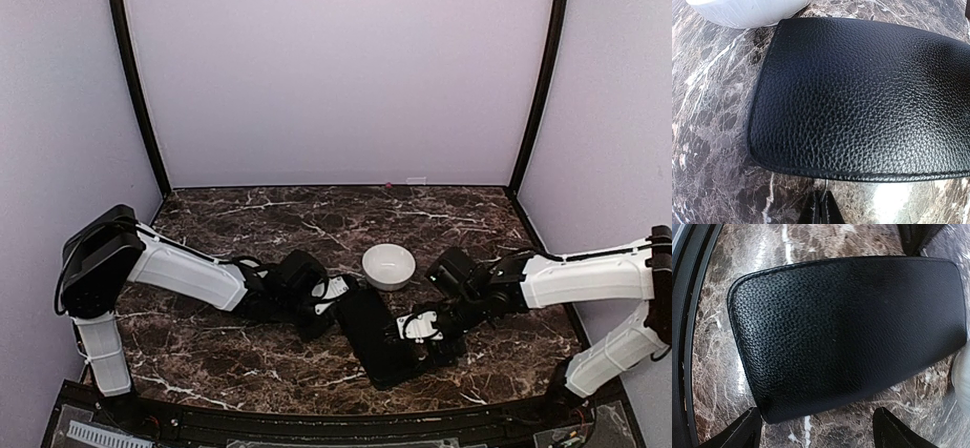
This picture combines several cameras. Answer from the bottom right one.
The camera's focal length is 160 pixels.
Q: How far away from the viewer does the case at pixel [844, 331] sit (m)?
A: roughly 0.099 m
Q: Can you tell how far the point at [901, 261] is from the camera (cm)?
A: roughly 10.2 cm
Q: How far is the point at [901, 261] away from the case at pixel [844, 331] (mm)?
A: roughly 72 mm
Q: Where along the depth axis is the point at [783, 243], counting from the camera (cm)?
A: roughly 12.9 cm
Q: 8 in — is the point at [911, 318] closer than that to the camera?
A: yes
